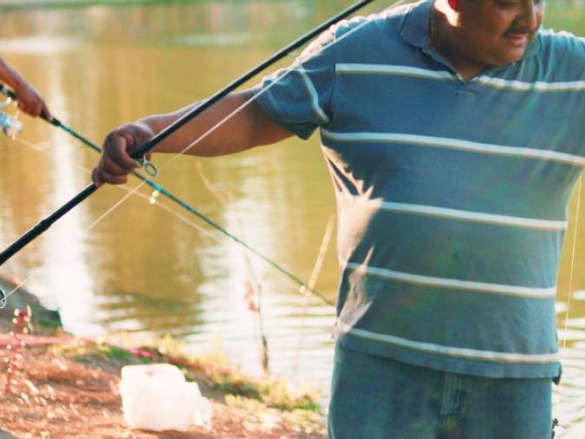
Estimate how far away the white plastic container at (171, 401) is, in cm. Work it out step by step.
Opposite edges: (121, 405), (211, 405)
True size ≈ 26.1 cm
Size in the image = 211 - 121 = 90 px
Focal length ≈ 1530 px
Distance = focal length · true size / size in the image = 1530 · 26.1 / 90 = 443.7 cm
